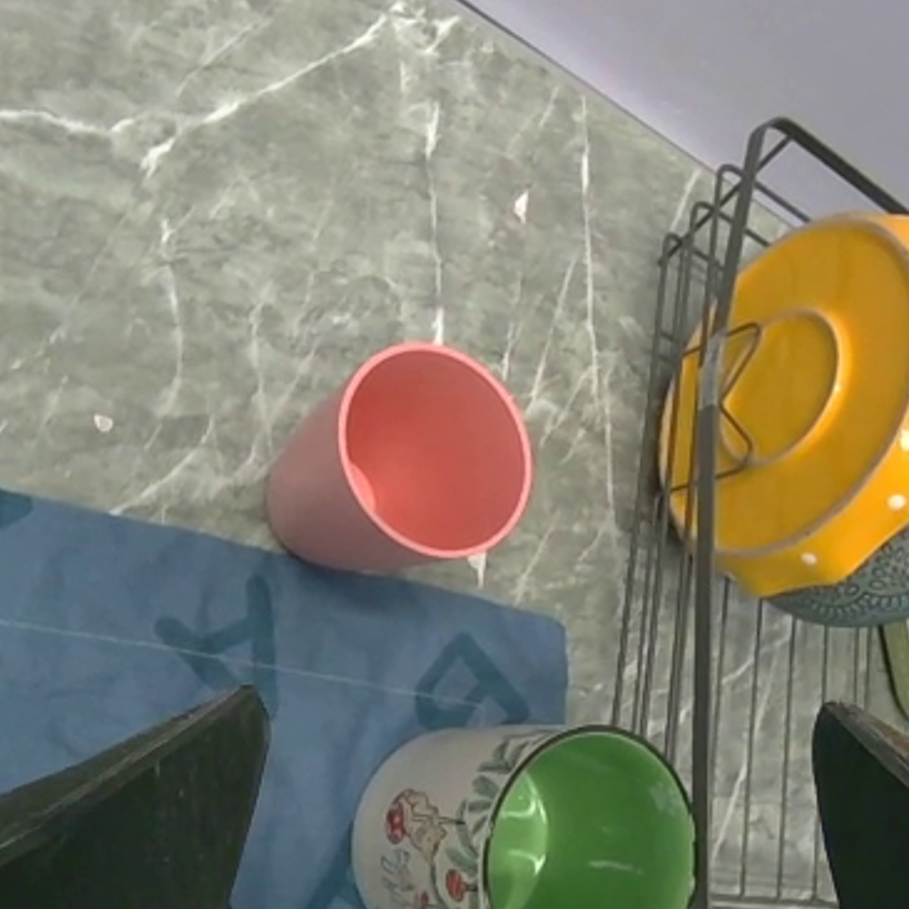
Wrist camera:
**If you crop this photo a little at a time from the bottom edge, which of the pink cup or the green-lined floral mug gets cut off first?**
the green-lined floral mug

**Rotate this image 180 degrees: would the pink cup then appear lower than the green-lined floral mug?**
yes

